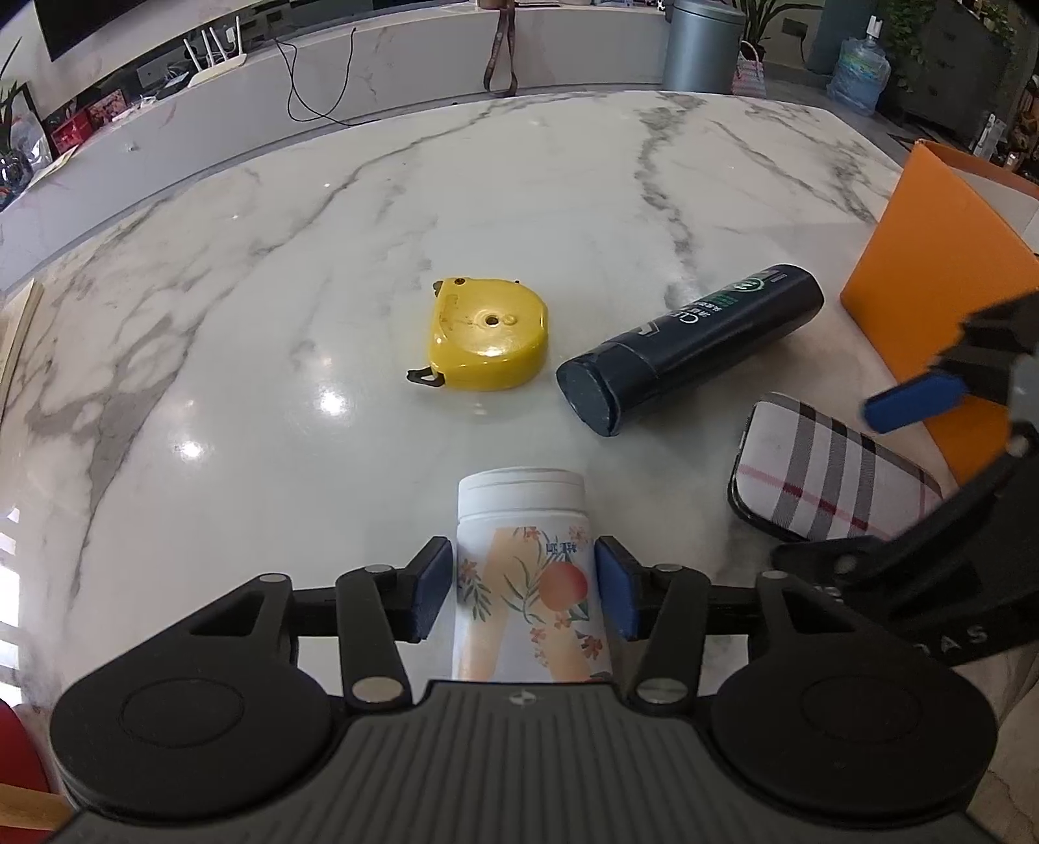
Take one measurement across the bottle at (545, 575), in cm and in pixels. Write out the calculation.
Actual span ≈ 3.9 cm
Endpoints: (457, 573), (596, 577)
Apparent span = √((596 - 457)² + (577 - 573)²) = 139 px
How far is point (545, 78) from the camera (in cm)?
127.2
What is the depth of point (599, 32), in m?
1.153
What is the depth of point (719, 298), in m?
0.186
